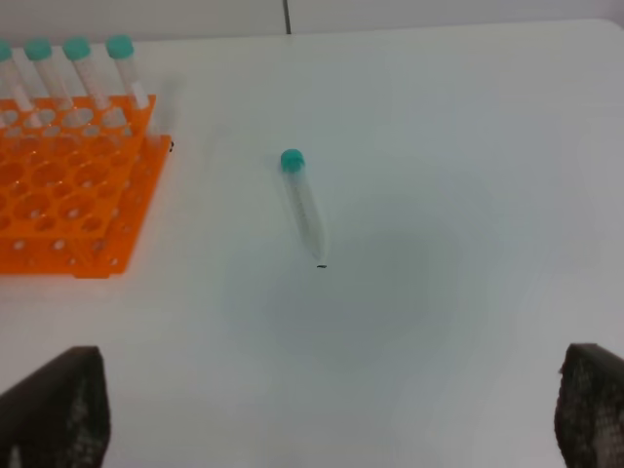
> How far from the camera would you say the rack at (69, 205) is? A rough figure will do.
0.45m
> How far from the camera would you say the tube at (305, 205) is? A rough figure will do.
0.51m
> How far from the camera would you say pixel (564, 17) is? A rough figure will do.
0.66m
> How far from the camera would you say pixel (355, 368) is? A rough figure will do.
0.41m
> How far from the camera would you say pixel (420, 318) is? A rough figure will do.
0.43m
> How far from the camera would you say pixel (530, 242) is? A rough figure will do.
0.47m
